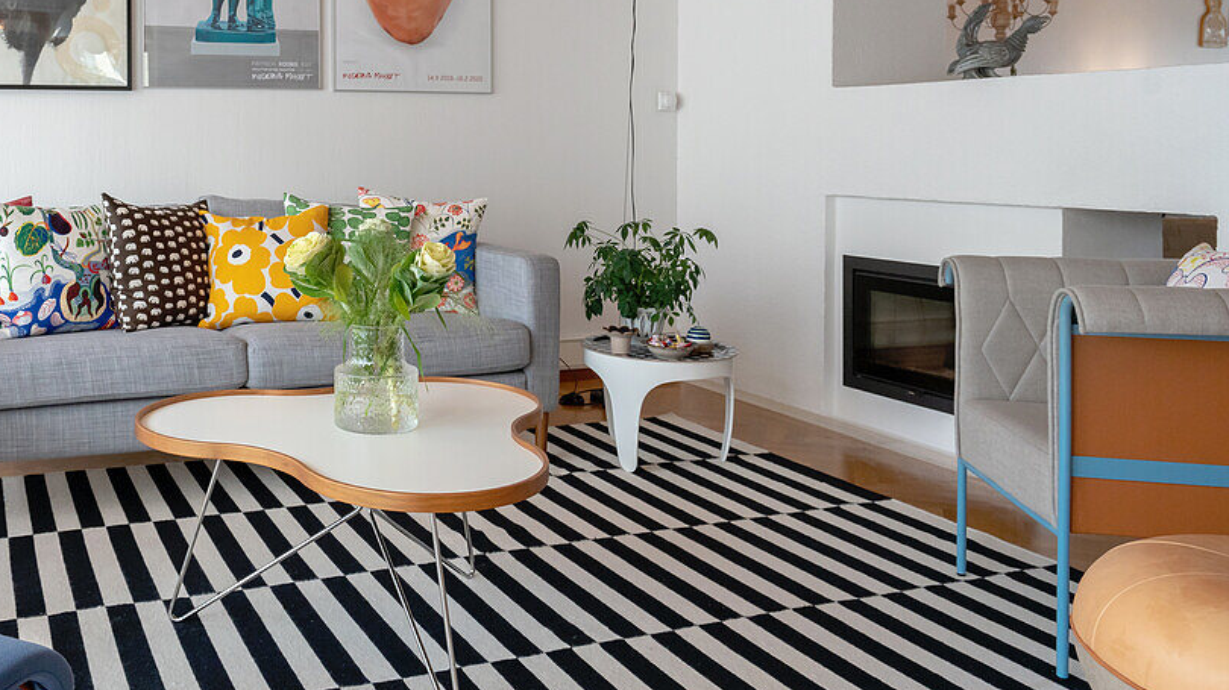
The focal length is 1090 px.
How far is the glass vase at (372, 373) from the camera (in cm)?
252.3
